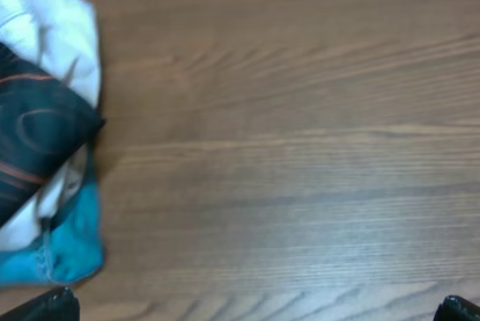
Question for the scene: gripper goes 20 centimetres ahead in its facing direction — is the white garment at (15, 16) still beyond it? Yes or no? Yes.
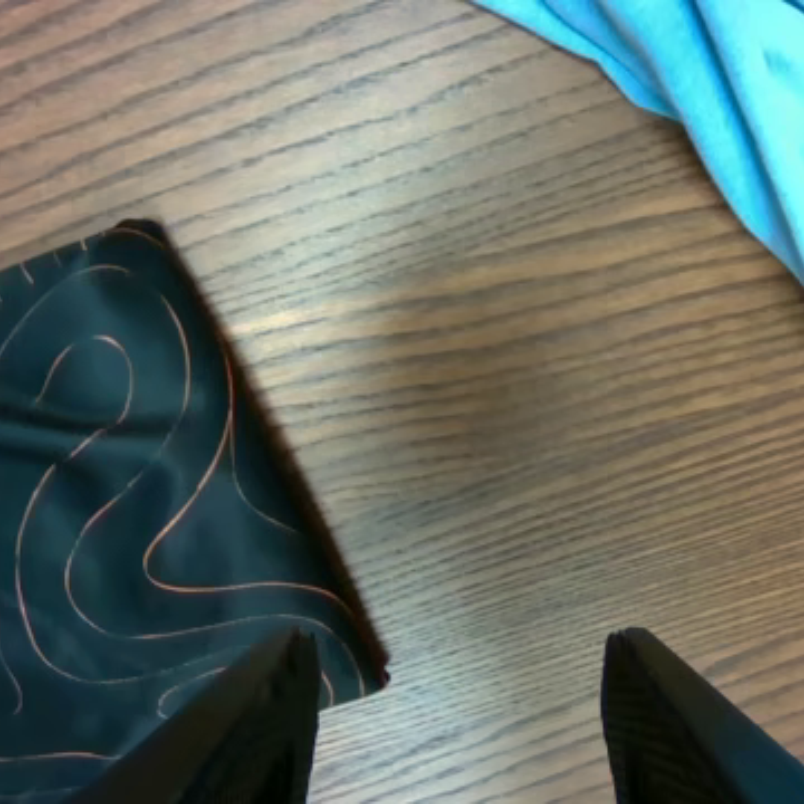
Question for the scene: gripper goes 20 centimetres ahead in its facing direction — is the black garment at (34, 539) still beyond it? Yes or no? No.
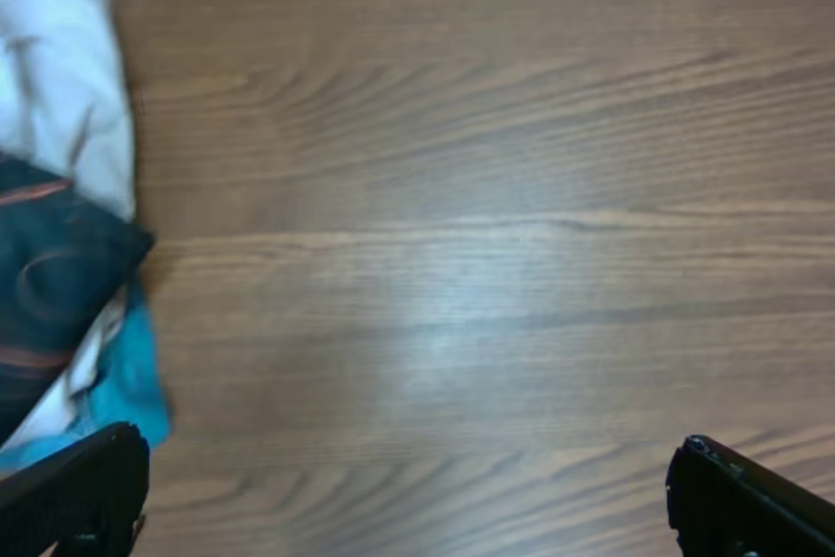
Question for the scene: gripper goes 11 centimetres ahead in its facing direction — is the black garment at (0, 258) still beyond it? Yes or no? Yes.
